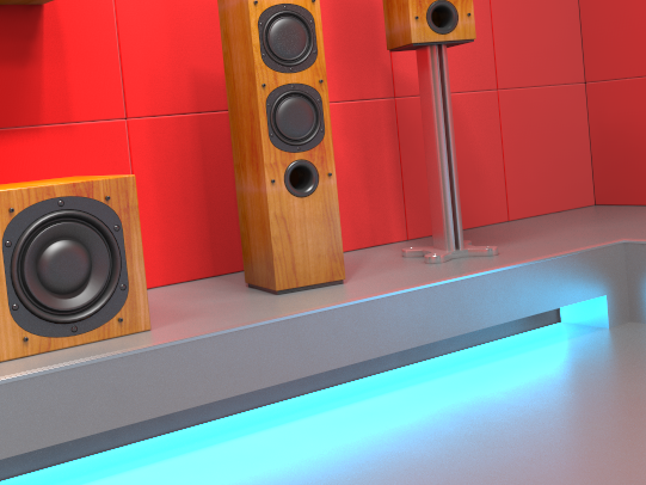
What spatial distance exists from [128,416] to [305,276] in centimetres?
72

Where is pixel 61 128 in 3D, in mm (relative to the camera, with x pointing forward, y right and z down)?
(2975, -723, -318)

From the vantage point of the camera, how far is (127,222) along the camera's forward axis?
2.44 meters

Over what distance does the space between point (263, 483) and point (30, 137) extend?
4.26 ft

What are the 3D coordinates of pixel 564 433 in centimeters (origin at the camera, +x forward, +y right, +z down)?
(221, 50, 40)

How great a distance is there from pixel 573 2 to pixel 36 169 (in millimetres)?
2288

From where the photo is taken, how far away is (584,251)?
3.06m

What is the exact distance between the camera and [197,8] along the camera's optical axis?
3198 millimetres

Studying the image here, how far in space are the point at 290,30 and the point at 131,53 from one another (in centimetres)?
57

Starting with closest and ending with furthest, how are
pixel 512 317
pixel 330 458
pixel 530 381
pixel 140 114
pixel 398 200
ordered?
pixel 330 458 → pixel 530 381 → pixel 512 317 → pixel 140 114 → pixel 398 200

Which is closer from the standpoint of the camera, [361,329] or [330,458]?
[330,458]

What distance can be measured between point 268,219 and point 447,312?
53 cm

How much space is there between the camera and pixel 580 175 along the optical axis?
421 centimetres

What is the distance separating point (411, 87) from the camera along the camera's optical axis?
3.69m

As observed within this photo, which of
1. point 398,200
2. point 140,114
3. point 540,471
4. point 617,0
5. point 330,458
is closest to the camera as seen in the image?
point 540,471

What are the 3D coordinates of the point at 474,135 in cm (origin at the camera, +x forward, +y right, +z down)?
(387, 56, -39)

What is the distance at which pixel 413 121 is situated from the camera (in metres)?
3.70

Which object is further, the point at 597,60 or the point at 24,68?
the point at 597,60

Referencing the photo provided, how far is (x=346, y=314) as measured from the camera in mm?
2580

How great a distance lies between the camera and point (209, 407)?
260 centimetres

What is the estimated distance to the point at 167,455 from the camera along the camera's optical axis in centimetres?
237

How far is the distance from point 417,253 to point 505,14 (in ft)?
3.92

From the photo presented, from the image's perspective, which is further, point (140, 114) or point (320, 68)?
point (140, 114)
